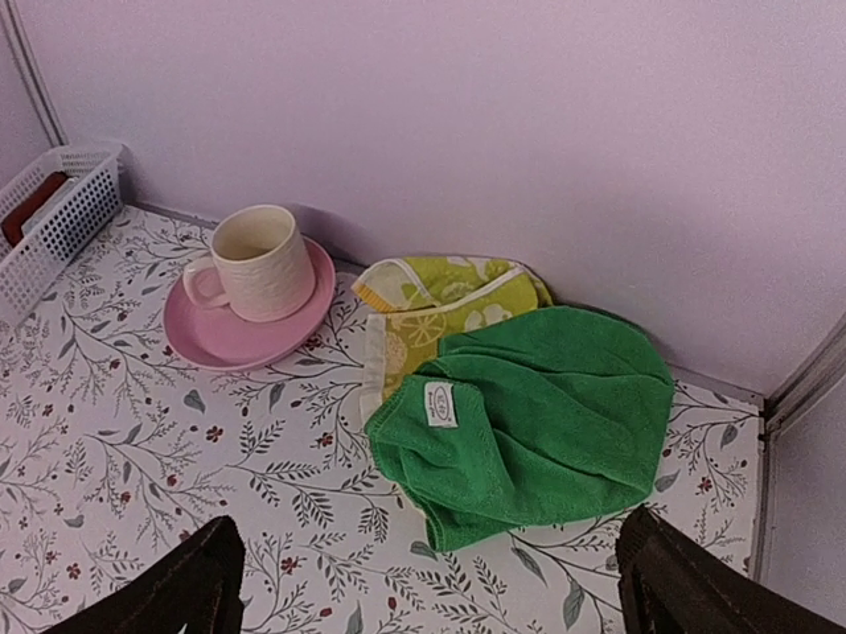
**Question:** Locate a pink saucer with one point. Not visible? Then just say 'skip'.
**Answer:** (212, 337)

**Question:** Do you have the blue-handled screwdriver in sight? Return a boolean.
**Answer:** false

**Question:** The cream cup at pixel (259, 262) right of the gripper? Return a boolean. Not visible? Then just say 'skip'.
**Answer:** false

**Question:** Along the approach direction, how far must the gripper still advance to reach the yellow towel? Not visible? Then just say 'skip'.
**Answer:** 33.3 centimeters along the approach axis.

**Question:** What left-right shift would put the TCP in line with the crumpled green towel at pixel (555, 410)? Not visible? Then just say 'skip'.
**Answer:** Should be 10.1 centimeters to the right.

